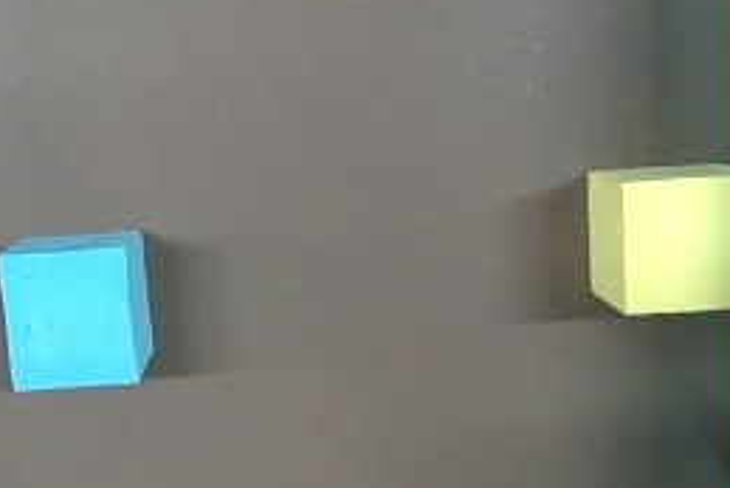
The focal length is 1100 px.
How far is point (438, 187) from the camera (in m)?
0.53
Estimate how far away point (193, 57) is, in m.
0.53
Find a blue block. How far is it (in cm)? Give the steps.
Location: (71, 291)
Edges: (71, 238), (80, 384)
Size in pixels = √((80 − 71)² + (384 − 238)²) = 146 px
Physical size ≈ 6.6 cm
Depth = focal length × physical size ÷ size in pixels = 1100 × 6.6 ÷ 146 = 49.7 cm
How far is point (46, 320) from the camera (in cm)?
48.7
